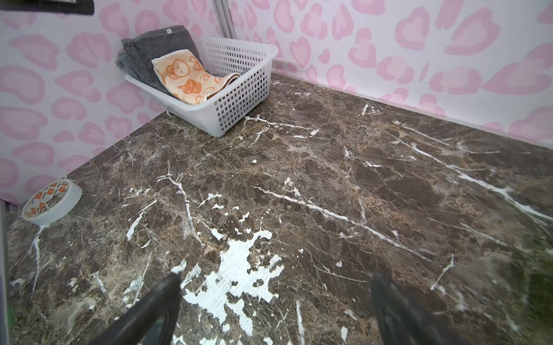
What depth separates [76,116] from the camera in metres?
0.491

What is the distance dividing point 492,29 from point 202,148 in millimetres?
548

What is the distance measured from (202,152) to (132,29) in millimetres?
375

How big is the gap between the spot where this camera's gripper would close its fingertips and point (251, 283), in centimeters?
19.0

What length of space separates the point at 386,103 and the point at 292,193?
0.998 feet

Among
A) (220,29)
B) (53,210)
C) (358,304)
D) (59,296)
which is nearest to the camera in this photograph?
(358,304)

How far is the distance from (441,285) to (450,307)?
0.020 m

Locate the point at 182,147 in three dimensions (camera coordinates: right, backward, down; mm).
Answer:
(-218, -458, -55)

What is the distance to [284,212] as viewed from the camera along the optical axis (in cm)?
31.4

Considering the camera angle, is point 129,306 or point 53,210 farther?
point 53,210

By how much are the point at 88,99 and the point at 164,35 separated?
0.247 m

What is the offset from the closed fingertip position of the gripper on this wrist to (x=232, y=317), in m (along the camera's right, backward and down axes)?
(-0.052, -0.146, 0.118)

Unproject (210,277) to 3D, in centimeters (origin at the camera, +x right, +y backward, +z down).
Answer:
(-9.0, -27.3, 13.9)

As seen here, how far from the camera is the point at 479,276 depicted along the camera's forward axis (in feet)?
0.740

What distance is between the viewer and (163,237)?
0.323m

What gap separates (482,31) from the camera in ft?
1.008

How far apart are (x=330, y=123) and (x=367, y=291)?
0.306 meters

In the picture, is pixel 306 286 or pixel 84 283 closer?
pixel 306 286

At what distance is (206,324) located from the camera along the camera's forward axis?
0.240 meters

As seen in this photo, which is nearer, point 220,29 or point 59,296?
point 59,296

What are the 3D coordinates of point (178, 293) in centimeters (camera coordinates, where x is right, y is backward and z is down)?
(-4.6, -9.2, 5.4)

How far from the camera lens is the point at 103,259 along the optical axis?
317 mm

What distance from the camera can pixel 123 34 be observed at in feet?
1.614

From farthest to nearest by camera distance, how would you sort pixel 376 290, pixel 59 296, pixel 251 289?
pixel 59 296 → pixel 251 289 → pixel 376 290

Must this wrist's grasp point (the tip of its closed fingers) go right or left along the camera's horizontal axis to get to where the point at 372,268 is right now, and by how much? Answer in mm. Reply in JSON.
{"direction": "right", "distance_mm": 126}

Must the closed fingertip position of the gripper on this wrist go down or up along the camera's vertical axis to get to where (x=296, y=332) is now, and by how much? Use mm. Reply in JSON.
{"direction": "down", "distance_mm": 121}

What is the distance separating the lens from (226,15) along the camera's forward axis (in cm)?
62.7
